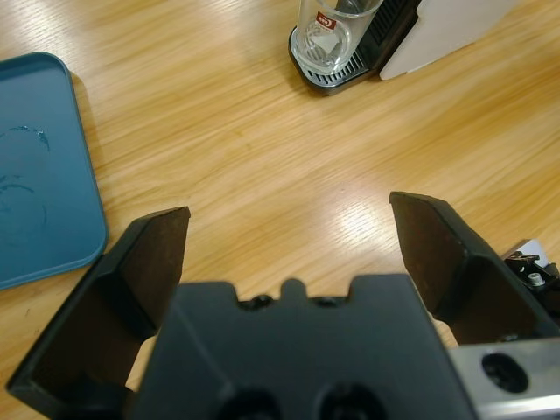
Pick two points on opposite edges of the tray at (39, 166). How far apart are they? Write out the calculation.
True size ≈ 23.2 cm
Edge pixels: (54, 56), (54, 275)
Size in pixels = 275 - 56 = 219 px
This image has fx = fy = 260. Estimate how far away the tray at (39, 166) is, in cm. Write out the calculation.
Distance = focal length · true size / size in pixels = 260 · 23.2 / 219 = 27.5 cm
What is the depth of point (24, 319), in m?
0.255
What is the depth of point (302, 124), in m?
0.312
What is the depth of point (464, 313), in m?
0.080
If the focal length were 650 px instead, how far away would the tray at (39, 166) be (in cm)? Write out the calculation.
Distance = focal length · true size / size in pixels = 650 · 23.2 / 219 = 68.9 cm
